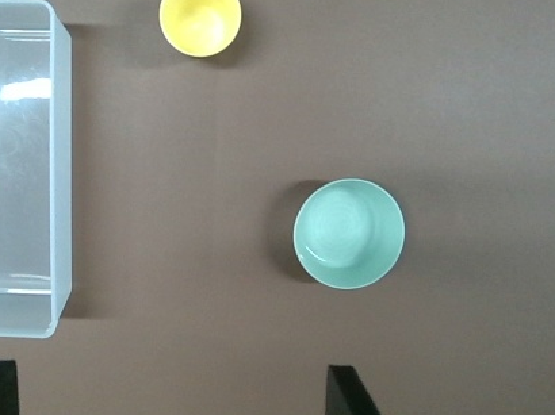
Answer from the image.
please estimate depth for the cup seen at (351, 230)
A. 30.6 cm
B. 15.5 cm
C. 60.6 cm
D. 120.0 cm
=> C.
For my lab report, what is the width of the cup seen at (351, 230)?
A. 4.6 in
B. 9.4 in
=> A.
